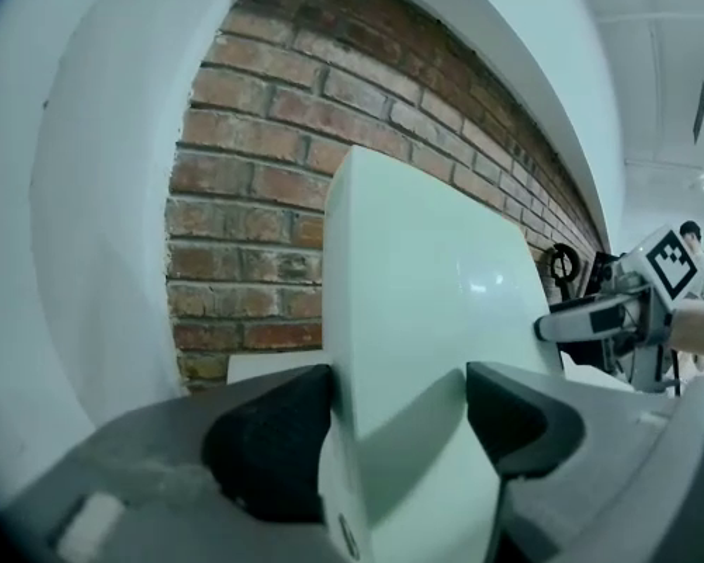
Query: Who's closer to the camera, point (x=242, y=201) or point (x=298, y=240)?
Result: Point (x=242, y=201).
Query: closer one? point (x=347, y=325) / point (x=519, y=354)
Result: Point (x=347, y=325).
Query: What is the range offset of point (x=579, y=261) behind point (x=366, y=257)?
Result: About 412 mm.
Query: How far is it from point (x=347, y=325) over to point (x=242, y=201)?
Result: About 271 mm.
